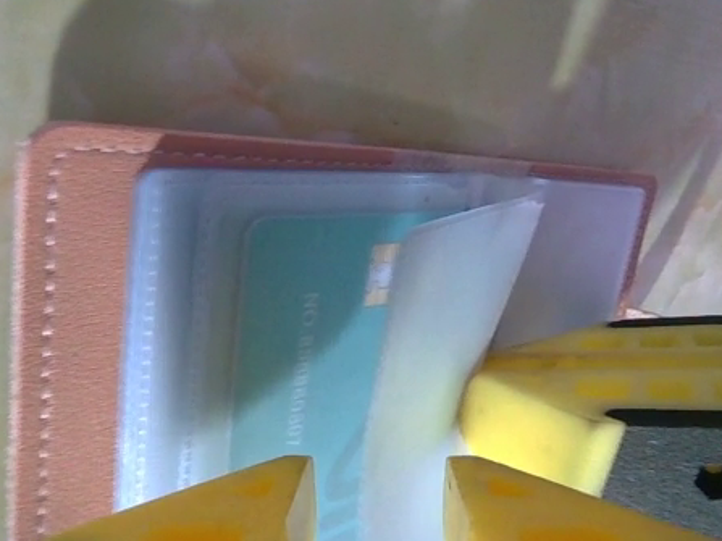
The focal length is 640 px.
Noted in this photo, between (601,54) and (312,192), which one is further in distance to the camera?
(601,54)

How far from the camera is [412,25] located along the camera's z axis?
0.365ft

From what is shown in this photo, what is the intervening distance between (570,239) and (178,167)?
0.328 ft

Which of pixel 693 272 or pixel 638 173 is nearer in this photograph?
pixel 638 173

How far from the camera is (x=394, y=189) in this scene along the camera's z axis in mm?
104

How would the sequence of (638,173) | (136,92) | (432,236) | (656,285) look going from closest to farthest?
(136,92) → (432,236) → (638,173) → (656,285)

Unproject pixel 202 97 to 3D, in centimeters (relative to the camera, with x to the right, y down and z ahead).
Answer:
(-2.3, -2.5, 9.0)

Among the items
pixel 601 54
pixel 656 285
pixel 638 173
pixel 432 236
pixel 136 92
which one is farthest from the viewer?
pixel 656 285

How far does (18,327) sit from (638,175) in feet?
0.510

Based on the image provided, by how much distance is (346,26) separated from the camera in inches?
4.03

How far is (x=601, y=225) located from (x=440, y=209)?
0.062 m

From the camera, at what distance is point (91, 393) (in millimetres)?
88

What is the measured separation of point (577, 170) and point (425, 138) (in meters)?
0.052

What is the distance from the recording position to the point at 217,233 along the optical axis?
0.286 ft

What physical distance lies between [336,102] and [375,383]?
4.9 centimetres

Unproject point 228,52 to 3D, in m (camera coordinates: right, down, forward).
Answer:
(-0.019, -0.032, 0.091)

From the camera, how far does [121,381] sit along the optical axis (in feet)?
0.288

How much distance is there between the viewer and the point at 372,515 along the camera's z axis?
0.411ft

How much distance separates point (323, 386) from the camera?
0.106 meters

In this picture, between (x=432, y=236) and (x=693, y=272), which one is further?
(x=693, y=272)

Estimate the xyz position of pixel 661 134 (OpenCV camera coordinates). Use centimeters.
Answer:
(8.8, -4.0, 18.2)

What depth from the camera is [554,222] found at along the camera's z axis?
5.71 inches
